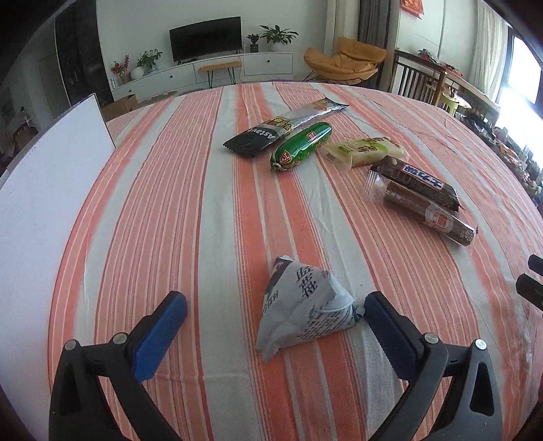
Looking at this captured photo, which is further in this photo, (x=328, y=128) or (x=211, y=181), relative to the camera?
(x=328, y=128)

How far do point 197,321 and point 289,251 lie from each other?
71 millimetres

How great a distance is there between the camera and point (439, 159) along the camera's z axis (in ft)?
0.72

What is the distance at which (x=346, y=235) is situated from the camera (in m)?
0.14

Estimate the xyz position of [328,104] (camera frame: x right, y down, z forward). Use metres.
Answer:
(0.084, -0.176, 0.273)

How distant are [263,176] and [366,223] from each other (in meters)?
0.09

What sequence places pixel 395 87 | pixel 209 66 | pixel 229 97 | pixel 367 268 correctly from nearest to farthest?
pixel 367 268
pixel 229 97
pixel 395 87
pixel 209 66

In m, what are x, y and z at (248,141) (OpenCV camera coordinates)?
(-0.024, -0.080, 0.200)

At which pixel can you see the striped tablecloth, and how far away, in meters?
(163,209), 0.158 meters

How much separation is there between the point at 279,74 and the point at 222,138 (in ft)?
8.44

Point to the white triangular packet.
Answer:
(304,310)

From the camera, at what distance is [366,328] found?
0.324ft

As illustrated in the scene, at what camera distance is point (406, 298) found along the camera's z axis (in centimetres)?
10.8

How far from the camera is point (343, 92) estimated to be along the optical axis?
1.222ft

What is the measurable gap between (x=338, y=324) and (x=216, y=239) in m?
0.09

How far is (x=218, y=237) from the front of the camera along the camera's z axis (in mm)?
141

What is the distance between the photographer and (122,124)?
0.32m

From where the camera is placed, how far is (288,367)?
8.8cm

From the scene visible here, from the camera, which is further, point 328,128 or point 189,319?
point 328,128
